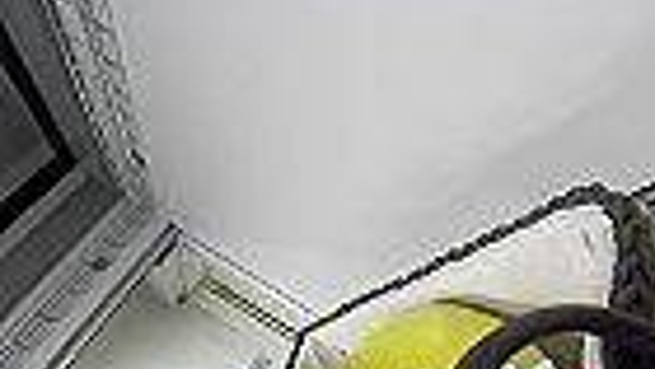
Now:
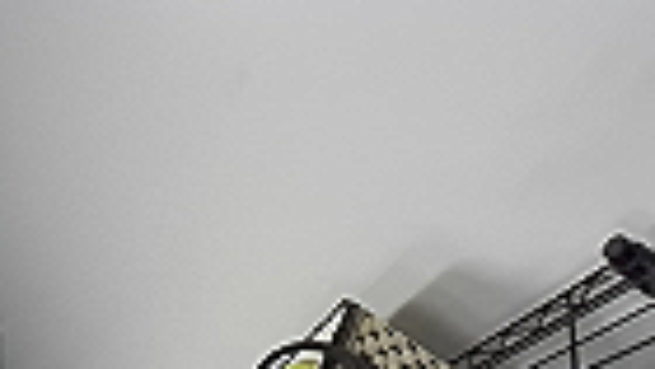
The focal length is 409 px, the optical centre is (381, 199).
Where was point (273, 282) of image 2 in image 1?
[440, 69]
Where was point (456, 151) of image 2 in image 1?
out of view
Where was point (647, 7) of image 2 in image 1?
out of view
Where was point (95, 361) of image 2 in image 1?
[227, 197]
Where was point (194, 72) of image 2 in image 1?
out of view
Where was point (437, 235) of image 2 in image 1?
out of view
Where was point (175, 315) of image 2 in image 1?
[307, 134]
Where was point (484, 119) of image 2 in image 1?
out of view
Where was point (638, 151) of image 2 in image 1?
out of view
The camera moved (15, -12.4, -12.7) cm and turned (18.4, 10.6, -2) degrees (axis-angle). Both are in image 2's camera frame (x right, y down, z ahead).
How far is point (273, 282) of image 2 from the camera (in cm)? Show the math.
Same point in image 1: (440, 69)
Lens distortion: small
Without the rotation = (440, 69) rotated by (-18.4, -10.6, 2) degrees = (364, 206)
Shift in x = 364 − 273 = 91 px
Pixels from centre = 364 − 381 = -17 px
Depth = (focal length × move right − pixels from centre × move ahead) / shift = (409 × 15 − (-17) × (-12.7)) / 91 = (6135 − 215.9) / 91 = 5919.1 / 91 = 65.0 cm
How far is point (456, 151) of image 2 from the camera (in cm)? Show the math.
Same point in image 1: out of view, so can't triangulate
Estimated depth ≈ 43.1 cm
